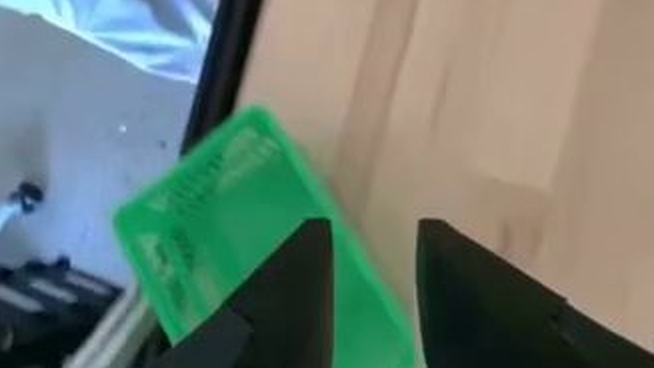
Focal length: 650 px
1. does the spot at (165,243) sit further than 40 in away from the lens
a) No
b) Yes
a
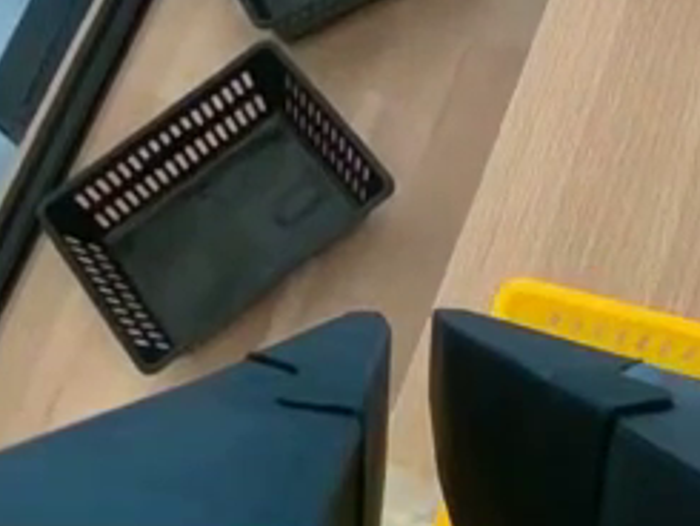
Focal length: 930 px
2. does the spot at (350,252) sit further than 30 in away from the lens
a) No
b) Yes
a
